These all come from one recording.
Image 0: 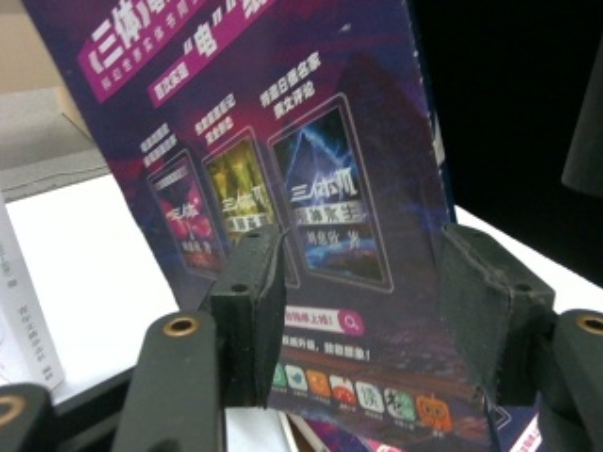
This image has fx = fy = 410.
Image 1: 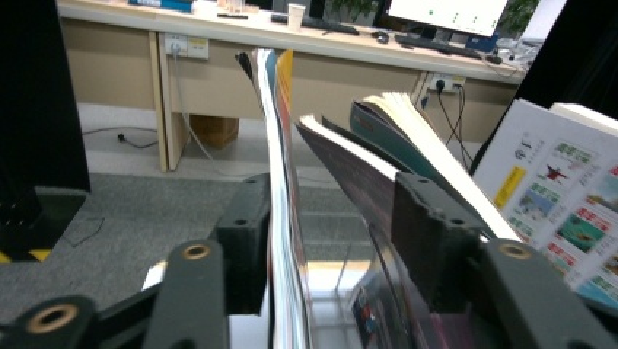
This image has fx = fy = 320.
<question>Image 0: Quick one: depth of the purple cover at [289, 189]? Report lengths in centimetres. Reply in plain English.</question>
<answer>The depth is 16.4 cm.</answer>
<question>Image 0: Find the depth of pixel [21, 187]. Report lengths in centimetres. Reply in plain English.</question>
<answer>I'd say 152.9 cm.</answer>
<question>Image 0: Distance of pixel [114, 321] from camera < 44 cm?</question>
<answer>Yes.</answer>
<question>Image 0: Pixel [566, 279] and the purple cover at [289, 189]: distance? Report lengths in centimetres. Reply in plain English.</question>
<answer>I'd say 34.9 cm.</answer>
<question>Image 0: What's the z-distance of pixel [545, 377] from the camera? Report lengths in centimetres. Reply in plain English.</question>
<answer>Approximately 6.7 cm.</answer>
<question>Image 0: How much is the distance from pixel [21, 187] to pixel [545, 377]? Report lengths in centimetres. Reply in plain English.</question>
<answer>About 180.4 cm, straight-line.</answer>
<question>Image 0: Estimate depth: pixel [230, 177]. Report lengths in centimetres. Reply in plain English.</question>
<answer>Estimated at 18.6 cm.</answer>
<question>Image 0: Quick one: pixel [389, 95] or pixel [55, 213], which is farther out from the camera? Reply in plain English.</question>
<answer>That would be pixel [55, 213].</answer>
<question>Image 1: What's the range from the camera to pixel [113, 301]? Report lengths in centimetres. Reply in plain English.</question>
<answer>99.8 cm.</answer>
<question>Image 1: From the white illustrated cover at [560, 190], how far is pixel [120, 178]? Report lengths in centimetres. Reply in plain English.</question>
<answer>Around 167.3 cm.</answer>
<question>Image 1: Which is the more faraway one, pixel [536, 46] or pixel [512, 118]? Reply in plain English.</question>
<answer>My answer is pixel [536, 46].</answer>
